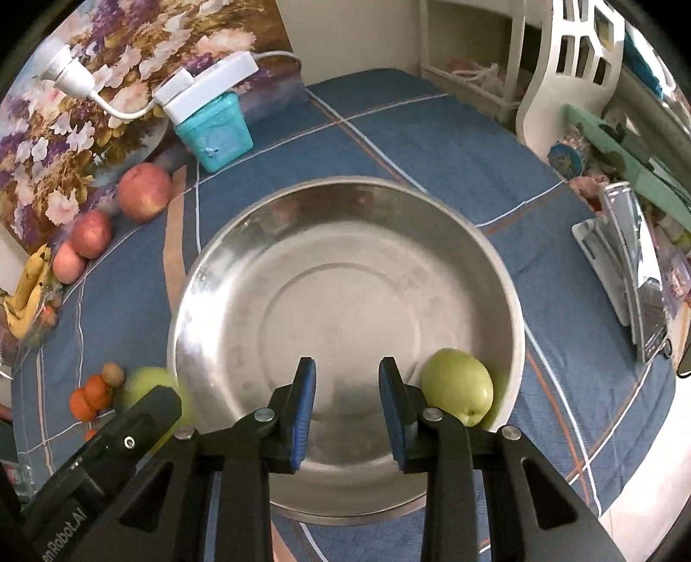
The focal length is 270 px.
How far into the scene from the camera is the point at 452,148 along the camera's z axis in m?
0.23

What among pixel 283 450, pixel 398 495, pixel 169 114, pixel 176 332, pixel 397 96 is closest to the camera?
pixel 283 450

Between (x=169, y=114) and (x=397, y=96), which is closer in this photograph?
(x=169, y=114)

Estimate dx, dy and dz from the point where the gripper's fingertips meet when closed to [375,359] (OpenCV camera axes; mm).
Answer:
(19, 3, 33)

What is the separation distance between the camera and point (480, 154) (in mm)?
224

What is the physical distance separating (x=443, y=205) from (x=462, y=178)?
8.3 centimetres

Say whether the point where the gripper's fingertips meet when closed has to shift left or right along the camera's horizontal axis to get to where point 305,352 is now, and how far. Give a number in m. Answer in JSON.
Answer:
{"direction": "left", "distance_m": 0.026}

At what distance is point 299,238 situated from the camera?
202 millimetres

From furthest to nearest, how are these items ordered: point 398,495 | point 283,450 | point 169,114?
point 169,114, point 398,495, point 283,450

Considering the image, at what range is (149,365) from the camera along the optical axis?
0.589ft

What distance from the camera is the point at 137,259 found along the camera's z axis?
0.751 feet

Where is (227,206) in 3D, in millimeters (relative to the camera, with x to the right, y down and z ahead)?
(-114, -87, 230)

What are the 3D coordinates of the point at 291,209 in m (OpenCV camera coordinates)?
(-0.040, -0.067, 0.193)

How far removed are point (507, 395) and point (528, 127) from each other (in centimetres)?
32.4

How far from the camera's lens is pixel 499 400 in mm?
115

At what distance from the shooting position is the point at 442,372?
0.412 feet

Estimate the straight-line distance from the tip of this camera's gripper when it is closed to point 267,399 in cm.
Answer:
6.9

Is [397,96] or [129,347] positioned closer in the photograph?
[129,347]

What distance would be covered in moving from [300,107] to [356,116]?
0.10 meters

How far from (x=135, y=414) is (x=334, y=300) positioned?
0.461ft

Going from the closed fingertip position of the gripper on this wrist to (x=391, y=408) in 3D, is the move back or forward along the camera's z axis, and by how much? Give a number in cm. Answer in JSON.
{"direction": "back", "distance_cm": 4.0}

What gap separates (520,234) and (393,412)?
0.19m

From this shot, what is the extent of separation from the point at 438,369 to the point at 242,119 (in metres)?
0.31

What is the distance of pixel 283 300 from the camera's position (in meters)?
0.19

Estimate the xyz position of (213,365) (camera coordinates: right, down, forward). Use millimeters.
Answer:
(-94, 49, 169)

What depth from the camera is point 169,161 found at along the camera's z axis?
283 mm

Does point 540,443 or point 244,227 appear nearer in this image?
point 540,443
